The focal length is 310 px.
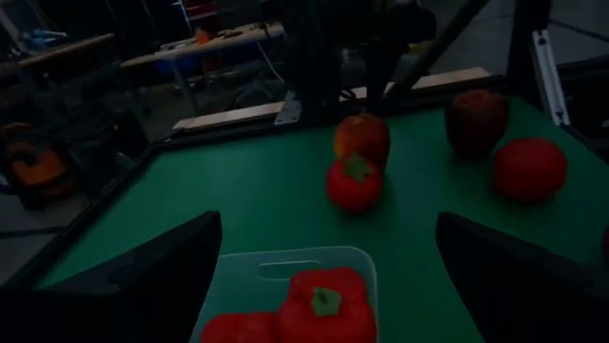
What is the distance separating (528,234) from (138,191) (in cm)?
58.5

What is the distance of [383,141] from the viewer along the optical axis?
15.25 inches

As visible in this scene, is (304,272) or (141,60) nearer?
(304,272)

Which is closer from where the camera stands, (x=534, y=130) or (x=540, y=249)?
(x=540, y=249)

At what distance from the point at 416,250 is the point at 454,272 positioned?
0.756 feet

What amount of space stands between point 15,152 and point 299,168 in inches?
110.57

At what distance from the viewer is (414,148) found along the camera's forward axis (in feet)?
1.52

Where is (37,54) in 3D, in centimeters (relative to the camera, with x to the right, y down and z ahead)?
(-261.2, -116.0, 295.8)

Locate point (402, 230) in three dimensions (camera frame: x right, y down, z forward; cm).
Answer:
(10.6, 6.1, 33.9)

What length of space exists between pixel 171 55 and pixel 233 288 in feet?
9.93

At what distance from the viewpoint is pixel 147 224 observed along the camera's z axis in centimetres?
46.6

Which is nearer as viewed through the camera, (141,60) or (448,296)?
(448,296)

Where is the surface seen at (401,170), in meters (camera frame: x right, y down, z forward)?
(0.131, -0.006, 0.429)

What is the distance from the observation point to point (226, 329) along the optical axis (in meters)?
0.21

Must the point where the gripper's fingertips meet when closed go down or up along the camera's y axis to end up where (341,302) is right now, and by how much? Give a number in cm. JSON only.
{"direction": "down", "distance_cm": 6.6}

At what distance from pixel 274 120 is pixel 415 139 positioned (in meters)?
0.29

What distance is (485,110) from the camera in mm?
356

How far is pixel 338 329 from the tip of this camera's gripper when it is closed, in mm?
113

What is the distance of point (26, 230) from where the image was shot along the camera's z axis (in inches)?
87.08

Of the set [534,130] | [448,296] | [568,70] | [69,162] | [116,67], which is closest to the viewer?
[448,296]

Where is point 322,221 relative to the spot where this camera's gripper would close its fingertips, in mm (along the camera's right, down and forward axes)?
(9, 39, 272)

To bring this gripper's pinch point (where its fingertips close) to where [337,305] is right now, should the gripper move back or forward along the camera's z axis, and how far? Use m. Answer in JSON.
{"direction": "forward", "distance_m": 0.093}

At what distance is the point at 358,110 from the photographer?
58.2 cm

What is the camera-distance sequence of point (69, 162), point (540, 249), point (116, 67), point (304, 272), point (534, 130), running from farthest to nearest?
point (116, 67)
point (69, 162)
point (534, 130)
point (304, 272)
point (540, 249)

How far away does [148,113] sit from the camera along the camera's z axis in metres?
3.71

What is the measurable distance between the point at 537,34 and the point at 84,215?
0.78 m

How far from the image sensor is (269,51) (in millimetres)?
2981
